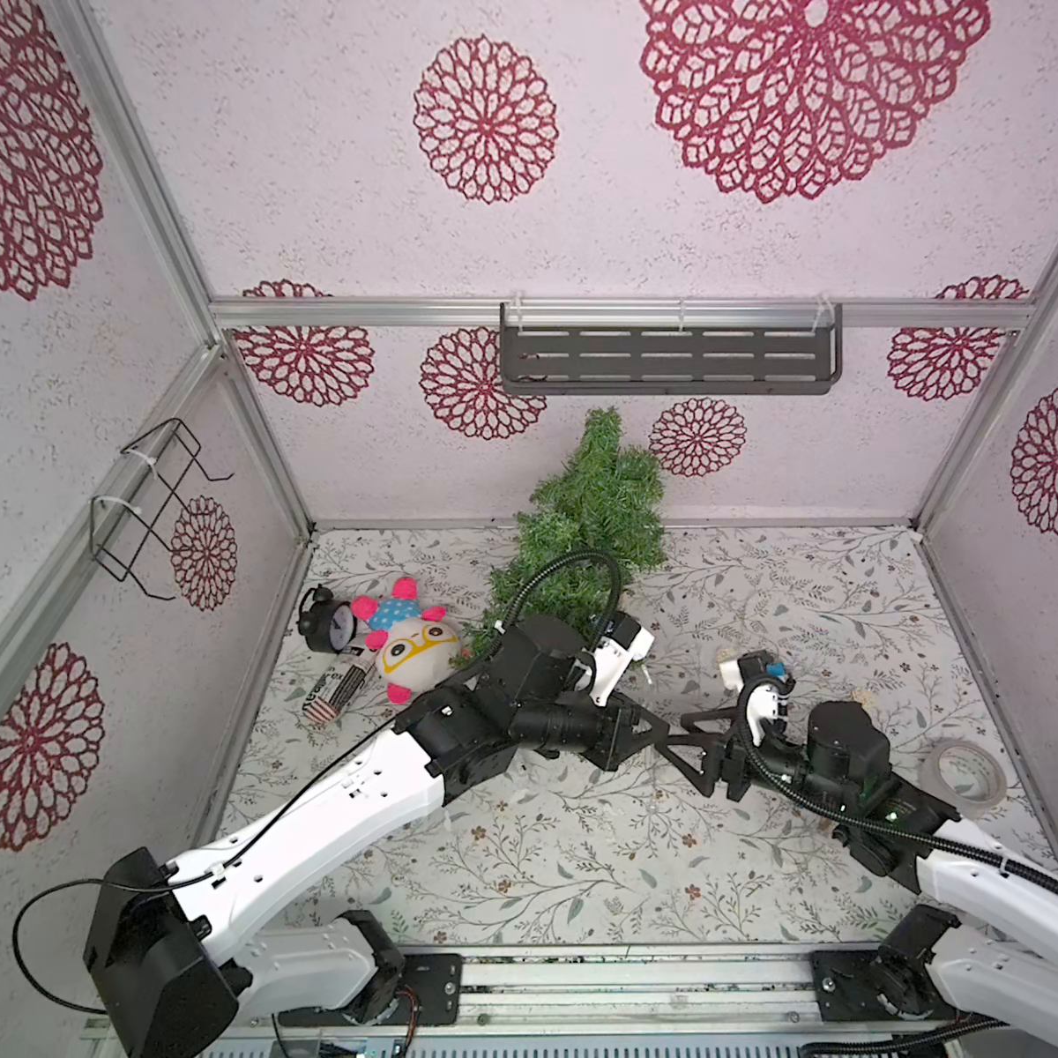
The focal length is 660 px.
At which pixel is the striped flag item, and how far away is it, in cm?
(328, 696), 96.6 cm
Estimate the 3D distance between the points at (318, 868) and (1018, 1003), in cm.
59.0
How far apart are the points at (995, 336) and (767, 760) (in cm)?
78.3
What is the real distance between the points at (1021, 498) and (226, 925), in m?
1.150
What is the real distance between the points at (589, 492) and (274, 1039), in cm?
74.1
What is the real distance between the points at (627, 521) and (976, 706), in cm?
61.3
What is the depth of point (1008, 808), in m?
0.892
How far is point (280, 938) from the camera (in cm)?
54.7
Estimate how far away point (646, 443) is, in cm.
116.5
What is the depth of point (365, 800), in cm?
47.4
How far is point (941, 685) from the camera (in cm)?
102.2
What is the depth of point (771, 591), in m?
1.138
